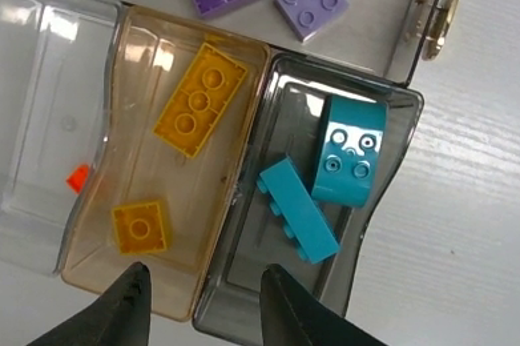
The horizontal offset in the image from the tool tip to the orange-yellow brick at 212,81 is 0.4 cm to the right.
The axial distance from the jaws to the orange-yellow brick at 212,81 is 18.4 cm.
